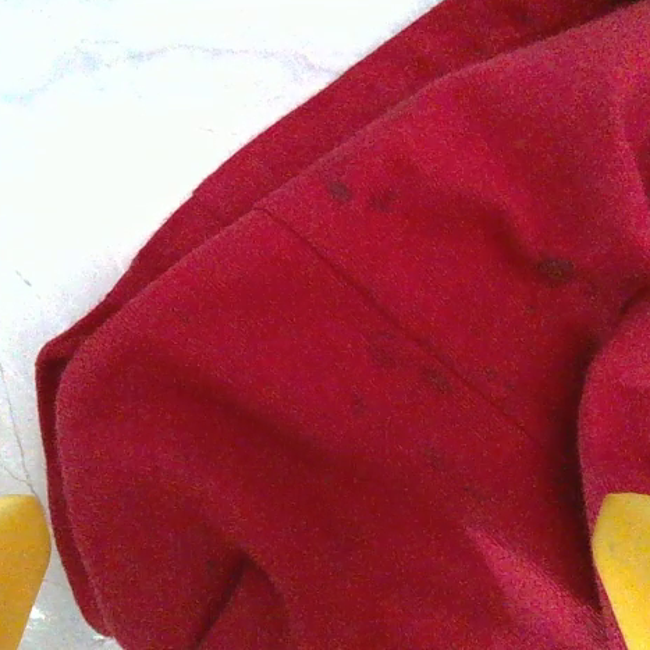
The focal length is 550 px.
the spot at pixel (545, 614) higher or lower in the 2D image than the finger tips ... Lower.
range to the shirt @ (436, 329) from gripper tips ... 0.047 metres.
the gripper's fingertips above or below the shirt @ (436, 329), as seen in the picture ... Below.
